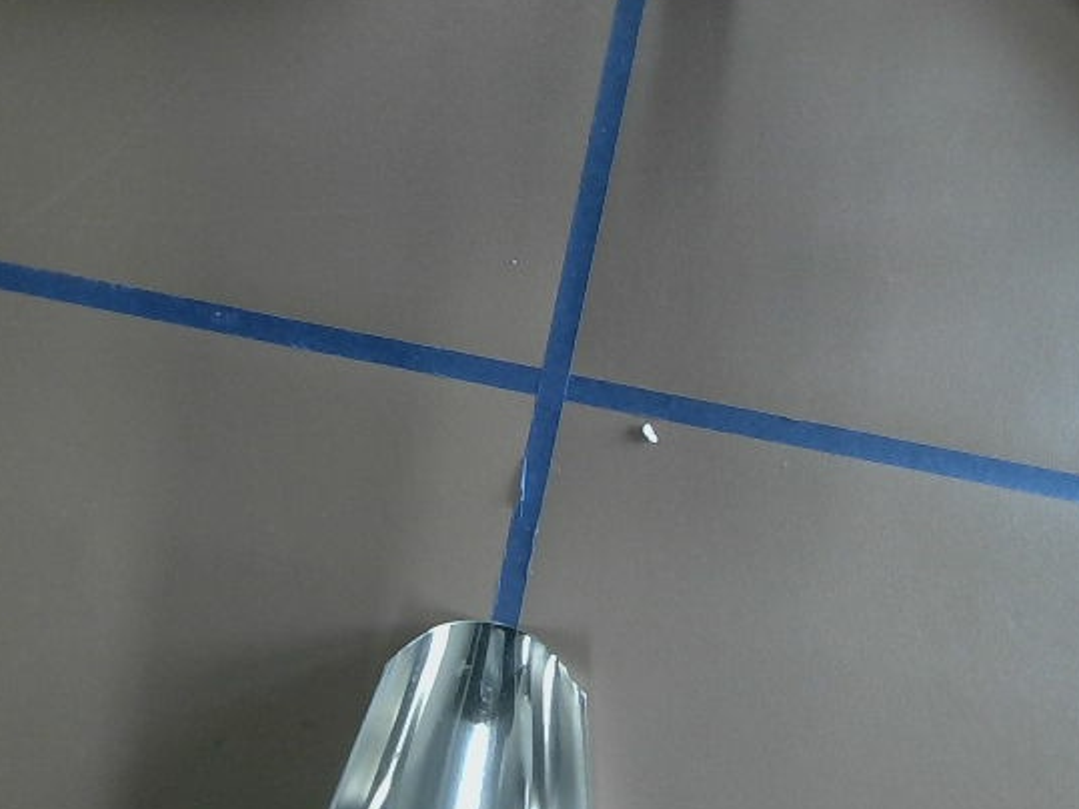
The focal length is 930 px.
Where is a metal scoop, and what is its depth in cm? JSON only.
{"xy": [463, 795], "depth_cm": 31.3}
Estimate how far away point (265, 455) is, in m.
0.33
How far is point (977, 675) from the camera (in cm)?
34.3
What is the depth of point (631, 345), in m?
0.34
